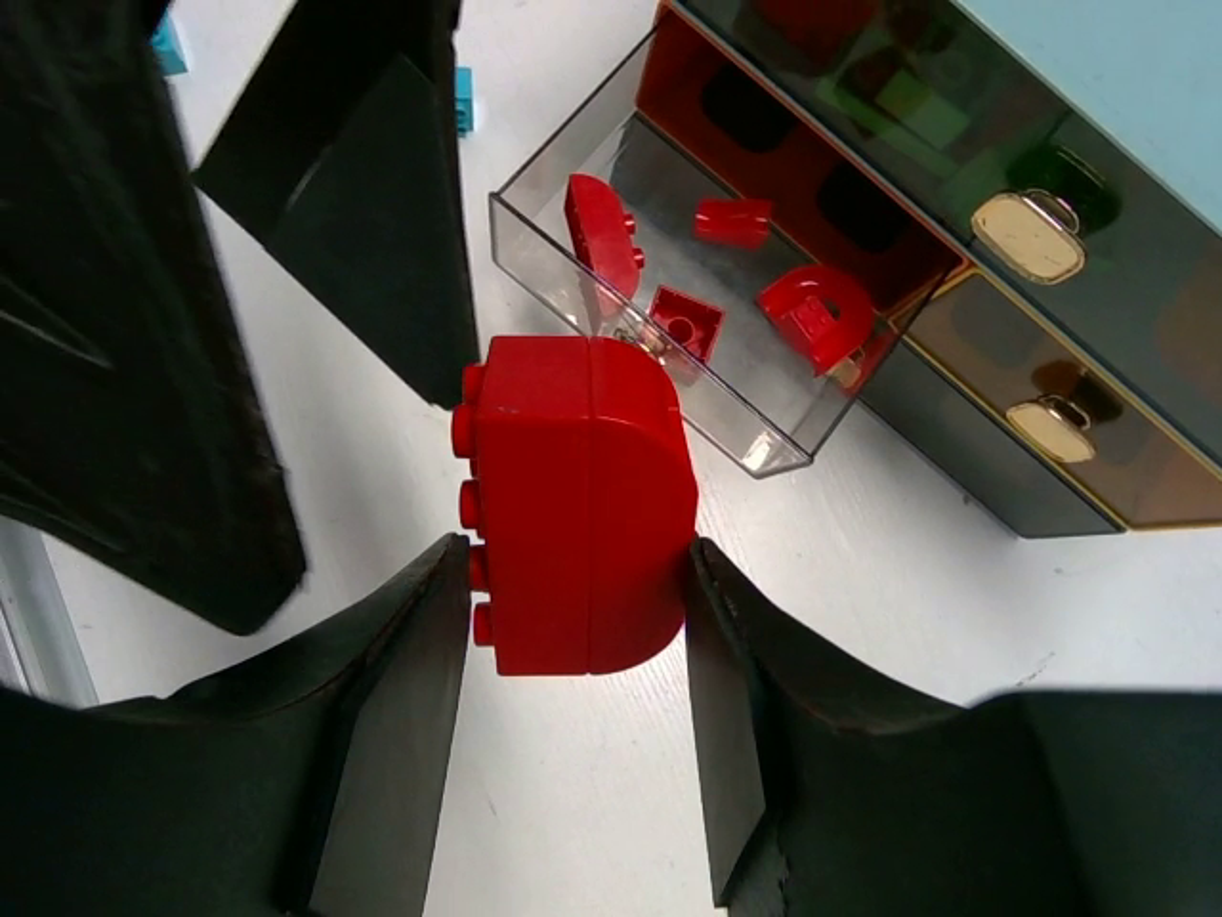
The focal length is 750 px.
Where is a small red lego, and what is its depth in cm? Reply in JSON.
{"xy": [579, 501], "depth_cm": 13.0}
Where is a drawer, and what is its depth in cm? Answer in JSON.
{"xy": [1093, 434], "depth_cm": 33.5}
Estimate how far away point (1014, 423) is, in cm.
34.9
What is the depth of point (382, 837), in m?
0.088
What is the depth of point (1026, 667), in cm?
44.4
